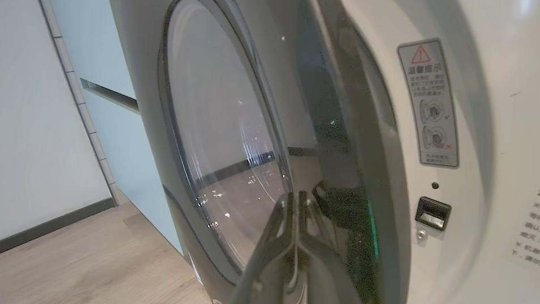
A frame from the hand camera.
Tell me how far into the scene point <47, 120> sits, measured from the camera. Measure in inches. approximately 36.3 in
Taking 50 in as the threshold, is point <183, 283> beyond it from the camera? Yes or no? no
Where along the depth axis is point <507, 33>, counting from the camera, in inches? approximately 4.3 in
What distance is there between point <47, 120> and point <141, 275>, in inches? approximately 22.6 in
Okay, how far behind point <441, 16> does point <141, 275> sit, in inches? approximately 26.0 in
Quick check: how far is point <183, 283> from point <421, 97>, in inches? approximately 30.7 in
